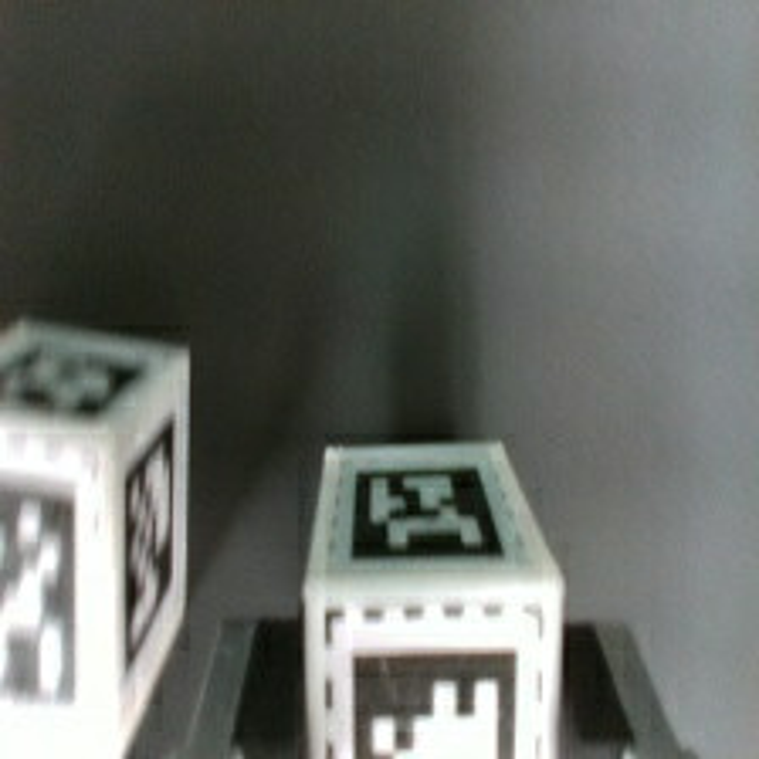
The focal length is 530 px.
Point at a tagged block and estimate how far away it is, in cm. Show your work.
Position in the image: (435, 645)
Edges: (306, 601), (560, 601)
Apparent size = 560 - 306 = 254 px
Real size ~ 3.1 cm
Distance = focal length * real size / apparent size = 530 * 3.1 / 254 = 6.5 cm
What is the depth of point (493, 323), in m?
0.106
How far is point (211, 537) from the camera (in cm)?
11.0
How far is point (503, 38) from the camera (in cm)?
9.9
